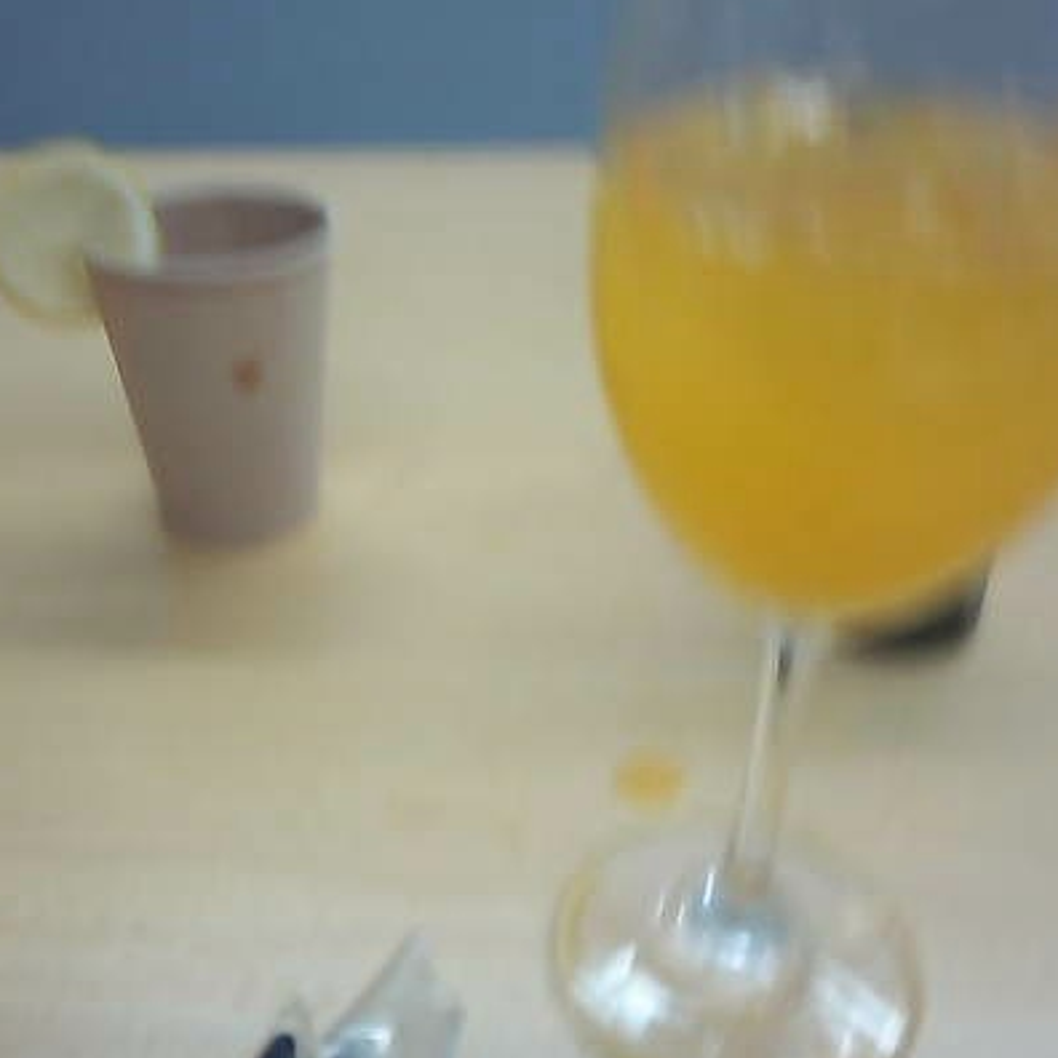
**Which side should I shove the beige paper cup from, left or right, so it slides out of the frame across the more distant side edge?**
left

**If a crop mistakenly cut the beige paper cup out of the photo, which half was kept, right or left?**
right

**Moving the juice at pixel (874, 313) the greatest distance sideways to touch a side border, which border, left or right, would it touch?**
left

